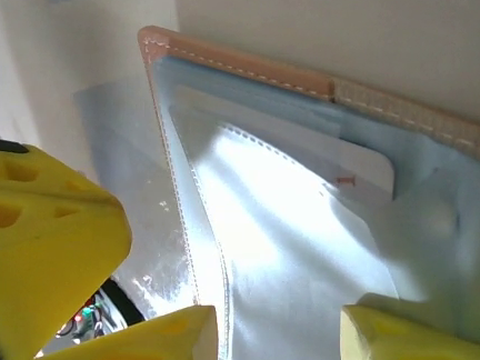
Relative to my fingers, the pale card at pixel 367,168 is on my right.
